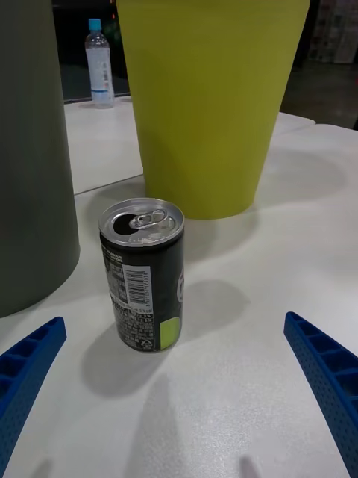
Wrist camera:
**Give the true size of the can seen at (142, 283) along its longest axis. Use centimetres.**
11.2cm

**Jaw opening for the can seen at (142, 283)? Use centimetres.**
5.0cm

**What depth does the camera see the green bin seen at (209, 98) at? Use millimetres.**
277mm

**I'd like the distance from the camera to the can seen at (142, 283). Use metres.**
0.176m

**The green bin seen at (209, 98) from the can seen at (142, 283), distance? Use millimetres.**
197mm

